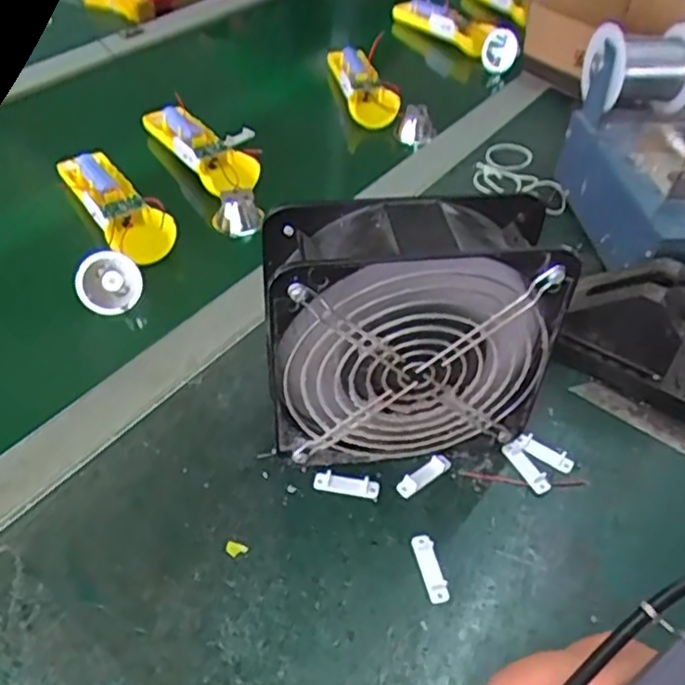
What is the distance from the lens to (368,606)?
346 millimetres

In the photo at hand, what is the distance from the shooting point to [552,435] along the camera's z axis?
16.85 inches

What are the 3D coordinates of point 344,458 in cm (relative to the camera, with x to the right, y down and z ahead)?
(0.1, 6.9, 40.2)

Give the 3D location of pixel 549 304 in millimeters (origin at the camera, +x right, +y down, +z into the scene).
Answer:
(103, -19, 340)

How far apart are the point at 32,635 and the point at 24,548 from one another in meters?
0.05

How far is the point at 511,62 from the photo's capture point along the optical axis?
82.0 cm

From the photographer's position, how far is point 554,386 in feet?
1.50

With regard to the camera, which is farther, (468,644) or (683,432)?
(683,432)

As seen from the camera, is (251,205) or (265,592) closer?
(265,592)

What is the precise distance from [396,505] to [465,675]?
96mm

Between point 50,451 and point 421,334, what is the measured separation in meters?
0.23

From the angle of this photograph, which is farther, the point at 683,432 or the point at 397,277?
the point at 683,432

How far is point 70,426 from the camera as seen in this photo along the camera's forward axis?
0.41 m

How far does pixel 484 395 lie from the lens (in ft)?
1.24

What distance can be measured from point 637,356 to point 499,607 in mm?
200

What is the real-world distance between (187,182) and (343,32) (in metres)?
0.64

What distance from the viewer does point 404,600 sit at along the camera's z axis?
13.74 inches

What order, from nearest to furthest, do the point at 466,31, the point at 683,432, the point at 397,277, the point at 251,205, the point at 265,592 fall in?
1. the point at 397,277
2. the point at 265,592
3. the point at 683,432
4. the point at 251,205
5. the point at 466,31

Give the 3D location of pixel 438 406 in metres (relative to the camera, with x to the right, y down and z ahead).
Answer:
(0.053, 0.035, 0.375)

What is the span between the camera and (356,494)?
39.3 centimetres

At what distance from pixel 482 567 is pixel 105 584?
0.643 feet

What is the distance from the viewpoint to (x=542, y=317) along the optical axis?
1.121 ft

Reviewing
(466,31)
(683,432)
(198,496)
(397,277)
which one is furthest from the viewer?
(466,31)
